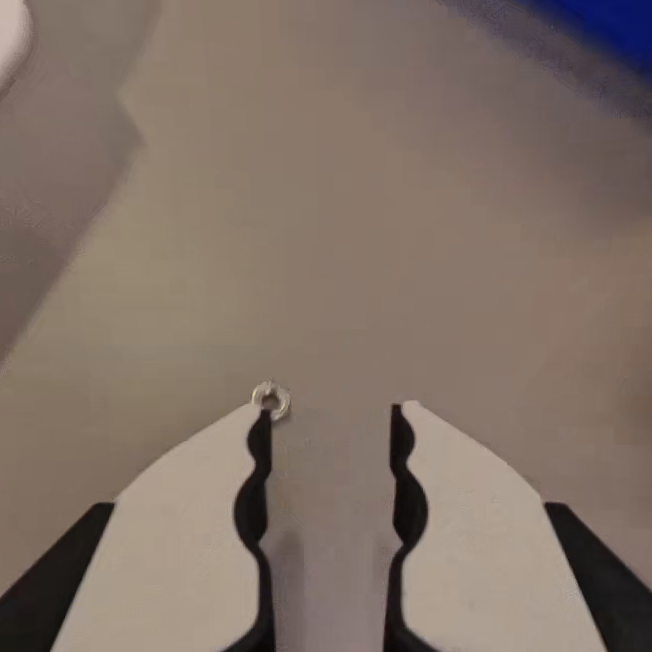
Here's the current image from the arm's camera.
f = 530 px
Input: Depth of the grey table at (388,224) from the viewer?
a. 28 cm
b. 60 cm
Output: a
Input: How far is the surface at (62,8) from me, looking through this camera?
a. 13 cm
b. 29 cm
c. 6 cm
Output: b
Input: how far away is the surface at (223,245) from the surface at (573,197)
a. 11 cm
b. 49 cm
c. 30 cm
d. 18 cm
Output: d
